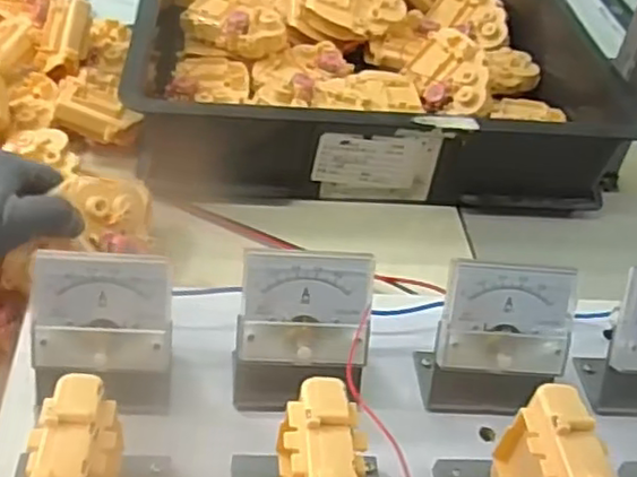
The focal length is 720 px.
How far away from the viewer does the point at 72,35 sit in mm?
617

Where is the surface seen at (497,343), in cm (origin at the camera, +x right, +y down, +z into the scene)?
(9.0, 5.3, 36.9)

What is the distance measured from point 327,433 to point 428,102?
47.3 centimetres

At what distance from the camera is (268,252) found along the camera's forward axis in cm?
34.6

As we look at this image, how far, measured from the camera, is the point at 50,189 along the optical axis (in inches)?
17.43

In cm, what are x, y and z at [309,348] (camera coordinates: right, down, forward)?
(-0.5, 5.4, 35.2)

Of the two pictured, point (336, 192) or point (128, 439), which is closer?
point (128, 439)

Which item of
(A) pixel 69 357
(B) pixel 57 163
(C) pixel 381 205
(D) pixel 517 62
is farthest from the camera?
(D) pixel 517 62

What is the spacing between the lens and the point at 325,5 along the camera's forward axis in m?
0.72

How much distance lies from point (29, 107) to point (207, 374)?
1.067 feet

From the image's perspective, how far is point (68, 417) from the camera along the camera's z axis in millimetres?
260

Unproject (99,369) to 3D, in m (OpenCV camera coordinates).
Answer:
(-0.104, 0.062, 0.332)

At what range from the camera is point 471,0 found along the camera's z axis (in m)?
0.80

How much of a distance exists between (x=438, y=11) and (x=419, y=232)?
0.33 meters

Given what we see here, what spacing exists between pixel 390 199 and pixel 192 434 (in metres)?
0.32

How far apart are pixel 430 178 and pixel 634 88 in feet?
0.61

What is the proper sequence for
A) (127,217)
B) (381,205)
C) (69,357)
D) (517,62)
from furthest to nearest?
(517,62)
(381,205)
(127,217)
(69,357)

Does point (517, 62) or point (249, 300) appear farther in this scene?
point (517, 62)

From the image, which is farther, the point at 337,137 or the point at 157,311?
the point at 337,137

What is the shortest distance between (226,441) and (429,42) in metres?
0.49

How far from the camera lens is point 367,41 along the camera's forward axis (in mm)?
734

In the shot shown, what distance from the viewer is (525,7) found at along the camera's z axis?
32.21 inches

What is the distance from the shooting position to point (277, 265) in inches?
13.70
